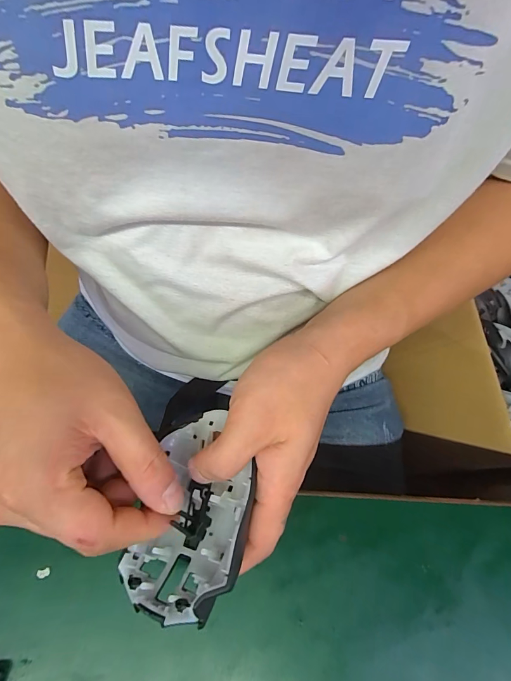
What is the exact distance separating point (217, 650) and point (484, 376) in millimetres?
412

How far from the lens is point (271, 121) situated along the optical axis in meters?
0.173

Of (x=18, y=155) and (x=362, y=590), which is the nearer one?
(x=18, y=155)

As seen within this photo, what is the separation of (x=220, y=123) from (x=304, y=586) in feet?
0.942

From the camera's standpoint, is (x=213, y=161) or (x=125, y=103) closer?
(x=125, y=103)

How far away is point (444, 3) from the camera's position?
0.441ft

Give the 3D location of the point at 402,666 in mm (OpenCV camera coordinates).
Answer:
(91, 202, 220)

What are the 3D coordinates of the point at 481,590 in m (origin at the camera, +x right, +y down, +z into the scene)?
(0.152, 0.167, 0.237)

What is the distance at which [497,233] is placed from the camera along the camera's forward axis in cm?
25.8

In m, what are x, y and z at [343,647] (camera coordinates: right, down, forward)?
(0.056, 0.195, 0.225)

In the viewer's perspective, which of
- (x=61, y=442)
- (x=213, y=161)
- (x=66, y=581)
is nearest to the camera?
(x=61, y=442)

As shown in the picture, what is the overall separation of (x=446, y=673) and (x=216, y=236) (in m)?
0.311

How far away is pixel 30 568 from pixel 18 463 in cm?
13.7

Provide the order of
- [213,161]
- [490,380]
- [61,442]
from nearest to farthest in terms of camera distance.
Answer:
1. [61,442]
2. [213,161]
3. [490,380]

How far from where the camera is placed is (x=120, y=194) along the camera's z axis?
213 mm

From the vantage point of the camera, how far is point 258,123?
17.5 cm

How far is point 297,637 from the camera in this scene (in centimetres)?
22.7

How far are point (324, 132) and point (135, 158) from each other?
0.103 m

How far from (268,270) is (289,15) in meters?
0.129

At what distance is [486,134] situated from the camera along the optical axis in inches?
7.07

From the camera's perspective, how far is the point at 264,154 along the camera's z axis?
186 mm

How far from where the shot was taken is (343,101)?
6.33 inches

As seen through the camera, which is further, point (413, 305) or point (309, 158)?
point (413, 305)
